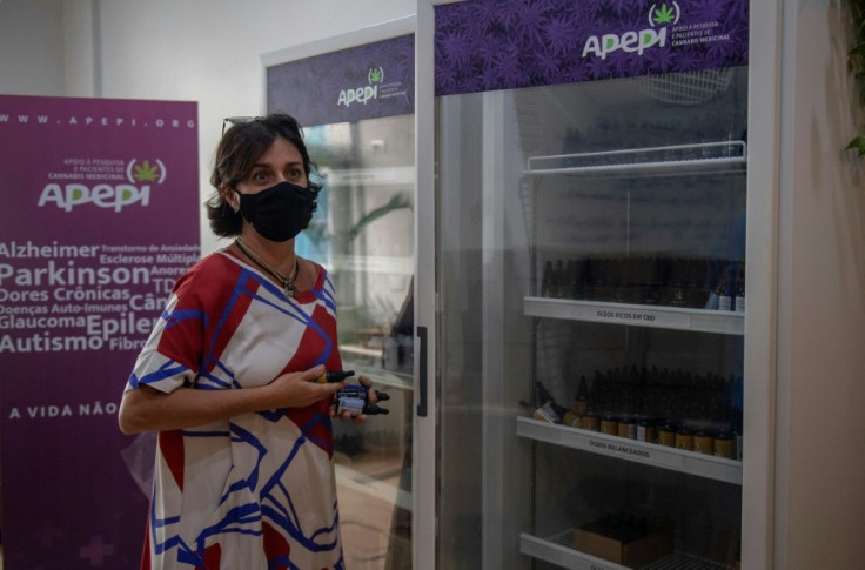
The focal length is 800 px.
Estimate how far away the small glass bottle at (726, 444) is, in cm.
180.2
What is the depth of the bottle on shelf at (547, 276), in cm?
222.2
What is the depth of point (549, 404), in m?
2.230
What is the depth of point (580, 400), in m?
2.199
